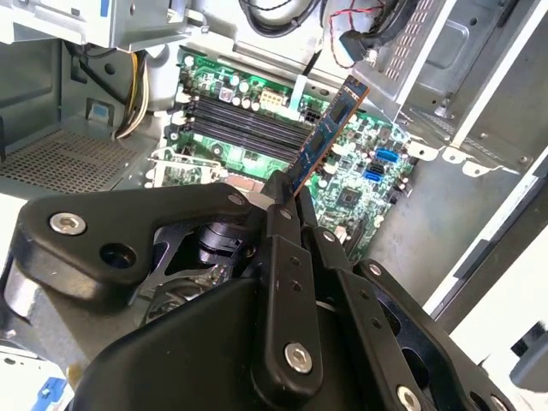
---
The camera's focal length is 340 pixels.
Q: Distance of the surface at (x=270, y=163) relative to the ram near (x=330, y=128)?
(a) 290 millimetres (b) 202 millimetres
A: (b) 202 millimetres
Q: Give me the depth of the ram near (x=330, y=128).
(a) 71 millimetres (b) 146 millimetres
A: (b) 146 millimetres
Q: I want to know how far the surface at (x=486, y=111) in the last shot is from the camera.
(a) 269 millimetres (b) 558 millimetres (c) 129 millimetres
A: (a) 269 millimetres
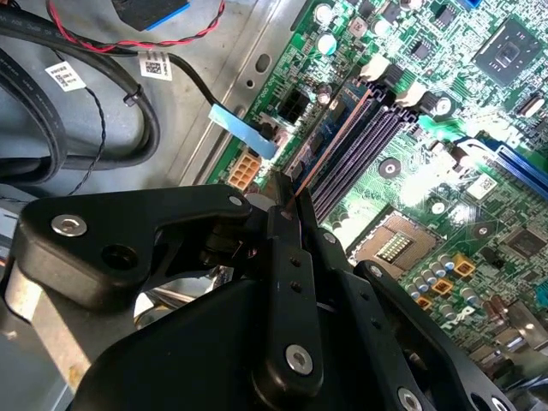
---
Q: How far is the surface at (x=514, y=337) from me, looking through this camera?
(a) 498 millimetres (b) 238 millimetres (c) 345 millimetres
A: (b) 238 millimetres
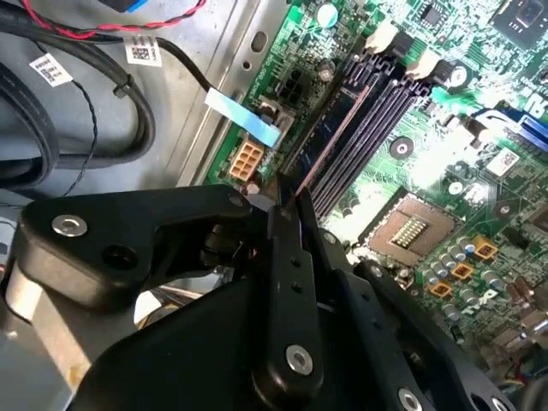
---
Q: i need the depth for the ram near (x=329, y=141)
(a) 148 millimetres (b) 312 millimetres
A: (a) 148 millimetres
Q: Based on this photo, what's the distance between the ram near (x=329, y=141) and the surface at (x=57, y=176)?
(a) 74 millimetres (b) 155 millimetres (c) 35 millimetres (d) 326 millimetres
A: (b) 155 millimetres
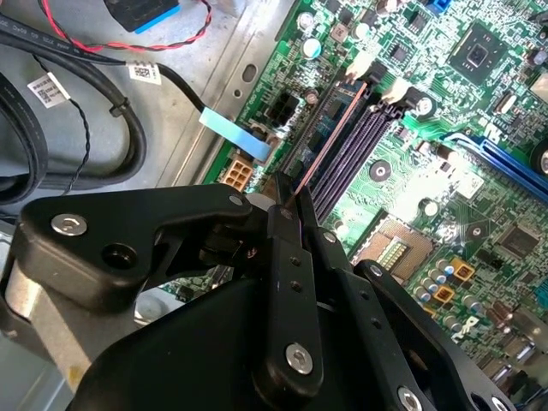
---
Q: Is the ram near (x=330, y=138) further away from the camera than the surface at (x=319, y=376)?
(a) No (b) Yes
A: (b) Yes
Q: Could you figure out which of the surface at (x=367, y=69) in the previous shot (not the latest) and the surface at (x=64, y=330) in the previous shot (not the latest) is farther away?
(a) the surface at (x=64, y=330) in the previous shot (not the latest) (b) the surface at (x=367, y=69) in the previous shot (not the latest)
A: (b) the surface at (x=367, y=69) in the previous shot (not the latest)
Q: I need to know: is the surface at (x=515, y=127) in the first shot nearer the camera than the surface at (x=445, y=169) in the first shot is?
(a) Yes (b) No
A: (a) Yes
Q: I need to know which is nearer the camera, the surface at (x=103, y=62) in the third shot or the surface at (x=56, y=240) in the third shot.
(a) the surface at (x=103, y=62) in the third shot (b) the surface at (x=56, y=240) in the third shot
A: (b) the surface at (x=56, y=240) in the third shot
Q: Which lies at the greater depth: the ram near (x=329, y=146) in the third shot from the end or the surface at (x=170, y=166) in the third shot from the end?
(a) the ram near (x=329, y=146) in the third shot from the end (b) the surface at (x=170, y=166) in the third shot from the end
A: (b) the surface at (x=170, y=166) in the third shot from the end
